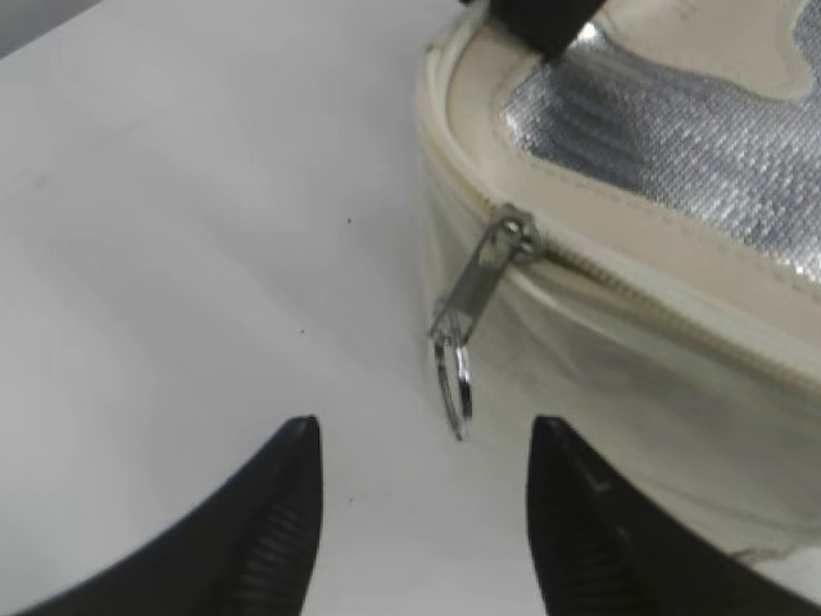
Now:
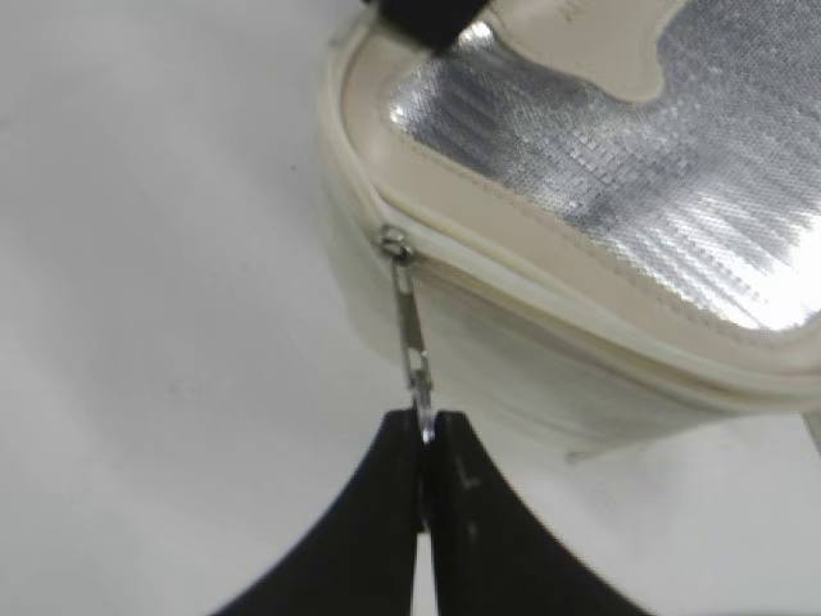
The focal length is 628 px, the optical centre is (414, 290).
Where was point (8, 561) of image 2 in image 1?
out of view
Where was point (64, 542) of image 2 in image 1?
out of view
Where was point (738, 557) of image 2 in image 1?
out of view
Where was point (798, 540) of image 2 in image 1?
out of view
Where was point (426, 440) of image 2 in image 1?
on the gripper
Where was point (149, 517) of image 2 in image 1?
out of view
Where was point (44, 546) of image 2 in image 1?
out of view
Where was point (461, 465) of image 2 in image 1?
on the gripper
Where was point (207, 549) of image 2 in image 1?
out of view
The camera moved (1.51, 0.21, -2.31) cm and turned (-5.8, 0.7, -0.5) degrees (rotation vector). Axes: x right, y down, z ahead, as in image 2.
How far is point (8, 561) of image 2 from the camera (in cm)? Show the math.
Match in image 1: out of view, so can't triangulate
Estimated depth ≈ 16.5 cm
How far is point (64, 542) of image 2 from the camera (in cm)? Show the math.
Match in image 1: out of view, so can't triangulate
Estimated depth ≈ 16.7 cm
